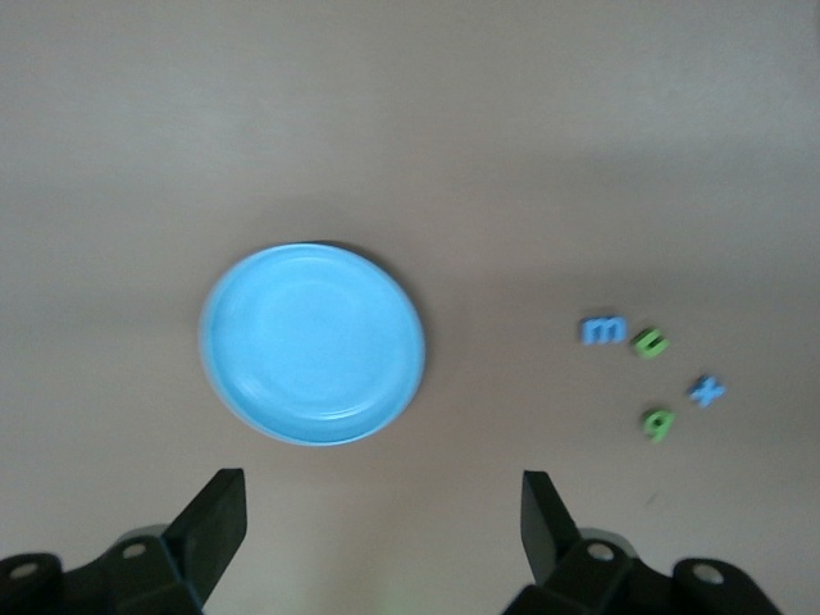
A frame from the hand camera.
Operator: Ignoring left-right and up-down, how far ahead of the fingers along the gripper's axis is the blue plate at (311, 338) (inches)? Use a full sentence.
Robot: The gripper's remaining advance to be level with the blue plate at (311, 338) is 12 inches.
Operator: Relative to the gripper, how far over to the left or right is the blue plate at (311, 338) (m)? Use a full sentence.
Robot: Relative to the jaws, the side-to-side position of the blue plate at (311, 338) is 0.09 metres to the left.
